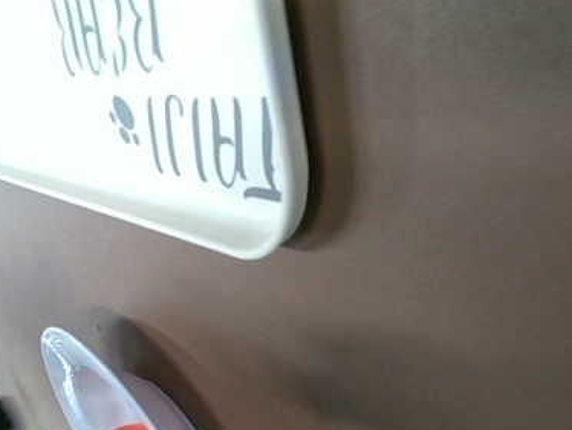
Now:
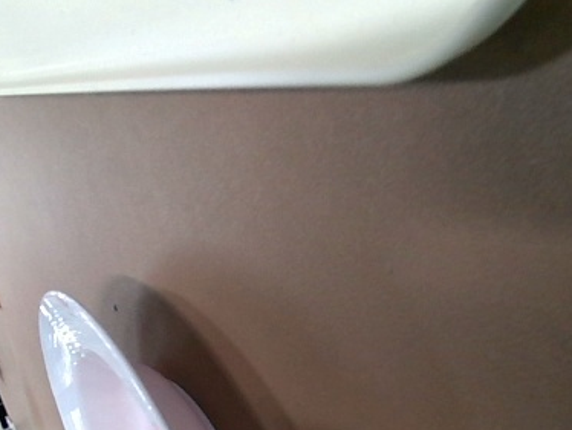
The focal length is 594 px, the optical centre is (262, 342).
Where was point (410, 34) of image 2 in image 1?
[250, 234]
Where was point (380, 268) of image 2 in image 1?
[262, 327]
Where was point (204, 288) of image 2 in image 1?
[164, 324]
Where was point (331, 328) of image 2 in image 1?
[243, 356]
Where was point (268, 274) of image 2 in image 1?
[203, 321]
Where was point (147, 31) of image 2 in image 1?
[108, 172]
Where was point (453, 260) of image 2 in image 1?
[294, 329]
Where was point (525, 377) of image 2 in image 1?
[334, 387]
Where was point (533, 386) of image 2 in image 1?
[338, 392]
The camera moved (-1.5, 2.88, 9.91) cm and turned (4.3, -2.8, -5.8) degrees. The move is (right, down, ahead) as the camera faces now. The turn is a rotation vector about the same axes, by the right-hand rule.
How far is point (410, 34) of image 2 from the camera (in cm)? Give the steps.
In image 1: (250, 234)
Lens distortion: small
Without the rotation = (250, 234) rotated by (-4.3, 2.8, 5.8) degrees = (288, 280)
Shift in y = 280 - 34 = 246 px
Pixels from centre = 280 - 342 = -62 px
Depth = (focal length * move down - pixels from centre * move ahead) / shift = (594 * 2.88 - (-62) * 9.91) / 246 = (1710.72 - (-614.42)) / 246 = 2325.14 / 246 = 9.5 cm
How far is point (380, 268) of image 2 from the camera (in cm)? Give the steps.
In image 1: (262, 327)
Lens distortion: small
Without the rotation = (262, 327) rotated by (-4.3, 2.8, 5.8) degrees = (290, 373)
Shift in y = 373 - 268 = 105 px
Pixels from centre = 373 - 342 = 31 px
Depth = (focal length * move down - pixels from centre * move ahead) / shift = (594 * 2.88 - 31 * 9.91) / 105 = (1710.72 - 307.21) / 105 = 1403.51 / 105 = 13.4 cm
